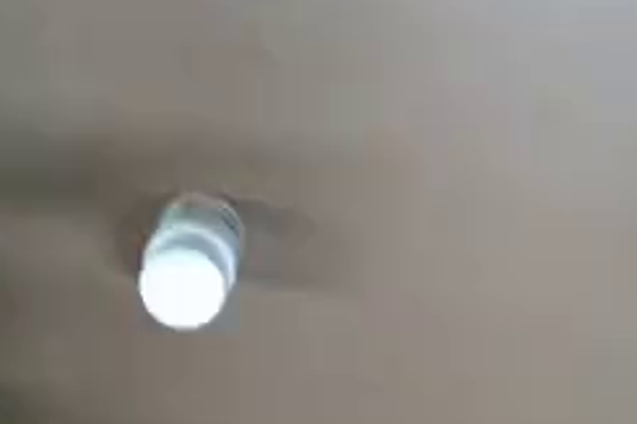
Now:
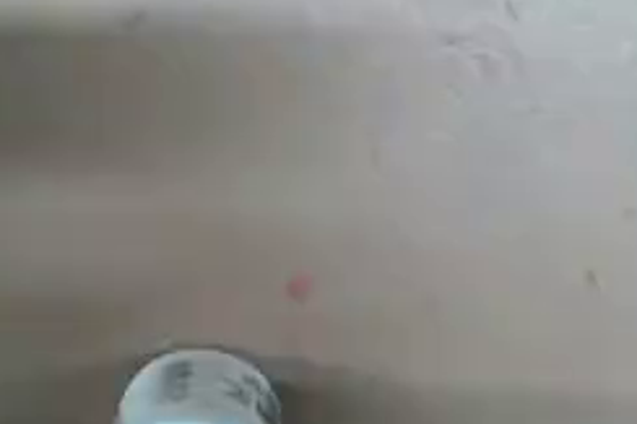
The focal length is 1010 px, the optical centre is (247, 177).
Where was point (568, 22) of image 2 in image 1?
[392, 34]
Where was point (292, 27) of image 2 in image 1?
[252, 28]
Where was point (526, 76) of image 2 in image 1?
[369, 60]
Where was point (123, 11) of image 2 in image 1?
[167, 16]
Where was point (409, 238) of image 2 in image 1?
[306, 137]
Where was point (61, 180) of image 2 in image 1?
[132, 98]
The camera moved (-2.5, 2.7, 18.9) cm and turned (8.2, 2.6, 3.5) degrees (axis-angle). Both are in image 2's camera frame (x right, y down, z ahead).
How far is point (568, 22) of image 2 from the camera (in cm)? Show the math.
Same point in image 1: (392, 34)
Lens distortion: small
Without the rotation = (392, 34) rotated by (-8.2, -2.6, -3.5) degrees = (340, 173)
Shift in x = 340 - 568 = -228 px
Pixels from centre = 340 - 247 = 93 px
Depth = (focal length × move right - pixels from centre × move ahead) / shift = (1010 × (-2.5) - 93 × 18.9) / (-228) = (-2525 - 1757.7) / (-228) = -4282.7 / (-228) = 18.8 cm
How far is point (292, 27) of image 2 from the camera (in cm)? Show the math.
Same point in image 1: (252, 28)
Lens distortion: small
Without the rotation = (252, 28) rotated by (-8.2, -2.6, -3.5) degrees = (202, 175)
Shift in y = 175 - 27 = 148 px
Pixels from centre = 175 - 177 = -2 px
Depth = (focal length × move down - pixels from centre × move ahead) / shift = (1010 × 2.7 - (-2) × 18.9) / 148 = (2727 - (-37.8)) / 148 = 2764.8 / 148 = 18.7 cm
